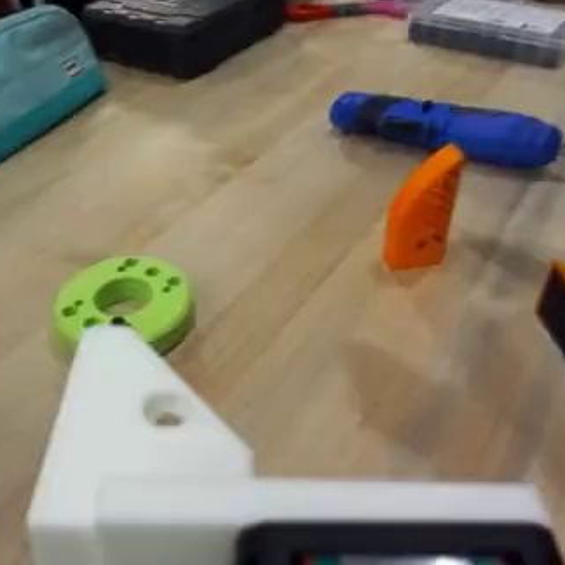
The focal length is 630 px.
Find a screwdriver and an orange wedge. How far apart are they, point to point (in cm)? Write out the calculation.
Screwdriver: pixel (447, 126), depth: about 55.8 cm
Orange wedge: pixel (424, 208), depth: about 42.6 cm
Offset across the image: about 9.9 cm
Depth offset = 55.8 - 42.6 = 13.2 cm
Straight-line distance = sqrt(offset across the image^2 + depth offset^2) = sqrt(9.9^2 + 13.2^2) = 16.5 cm
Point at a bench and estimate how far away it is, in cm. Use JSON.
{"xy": [272, 236], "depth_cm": 49.2}
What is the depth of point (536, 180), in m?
0.547
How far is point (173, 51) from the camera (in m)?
0.715
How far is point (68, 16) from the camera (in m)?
0.683
